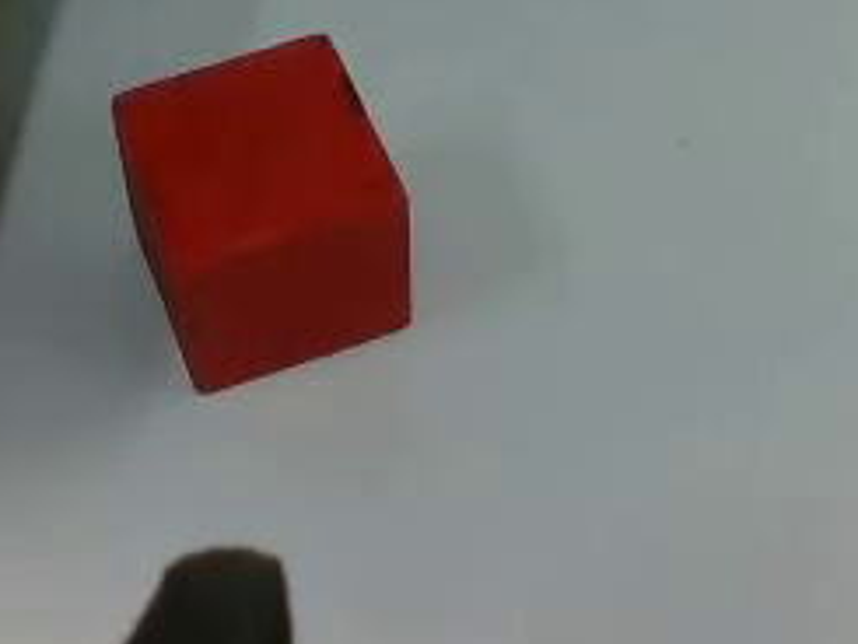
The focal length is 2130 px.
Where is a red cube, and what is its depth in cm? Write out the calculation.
Location: (267, 197)
Endpoints: (222, 64), (318, 353)
Apparent size = sqrt((318 - 222)^2 + (353 - 64)^2) = 305 px
True size ≈ 6.5 cm
Distance from the camera = focal length * true size / apparent size = 2130 * 6.5 / 305 = 45.4 cm
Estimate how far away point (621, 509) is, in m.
0.435
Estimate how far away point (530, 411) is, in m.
0.451
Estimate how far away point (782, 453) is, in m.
0.442
